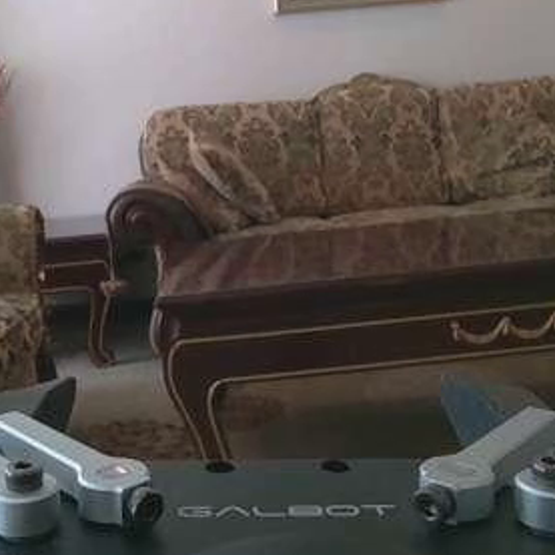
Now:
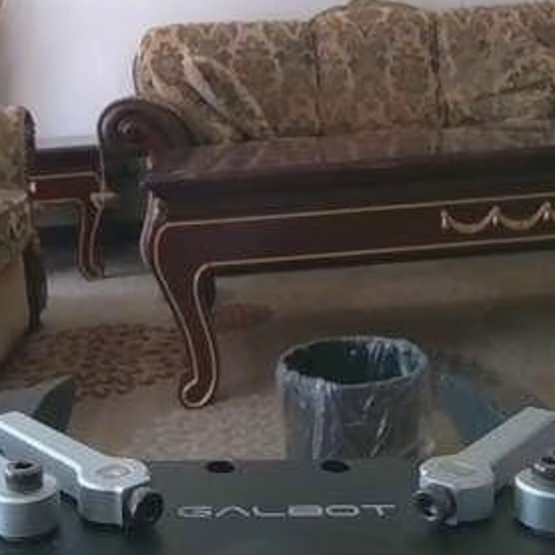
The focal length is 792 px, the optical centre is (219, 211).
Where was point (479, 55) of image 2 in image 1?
[481, 132]
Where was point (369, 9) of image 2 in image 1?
[371, 87]
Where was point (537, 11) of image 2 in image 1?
[537, 86]
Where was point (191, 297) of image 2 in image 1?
[205, 412]
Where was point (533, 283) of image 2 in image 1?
[544, 370]
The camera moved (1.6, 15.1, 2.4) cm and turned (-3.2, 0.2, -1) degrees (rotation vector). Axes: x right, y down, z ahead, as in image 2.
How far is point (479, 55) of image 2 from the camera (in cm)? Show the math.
Match in image 1: (481, 132)
Lens distortion: small
Corrected for the turn = (481, 132) rotated by (3.2, -0.2, 1) degrees = (481, 92)
Parallax in y = 92 - 55 = 37 px
Pixels from centre = 92 - 211 = -119 px
Depth = (focal length · move down - pixels from centre · move ahead) / parallax = (792 · 15.1 - (-119) · 2.4) / 37 = (11959.2 - (-285.6)) / 37 = 12244.8 / 37 = 330.9 cm
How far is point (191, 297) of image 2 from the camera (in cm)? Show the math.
Match in image 1: (205, 412)
Lens distortion: small
Corrected for the turn = (205, 412) rotated by (3.2, -0.2, 1) degrees = (199, 365)
Parallax in y = 365 - 297 = 68 px
Pixels from centre = 365 - 211 = 154 px
Depth = (focal length · move down - pixels from centre · move ahead) / parallax = (792 · 15.1 - 154 · 2.4) / 68 = (11959.2 - 369.6) / 68 = 11589.6 / 68 = 170.4 cm
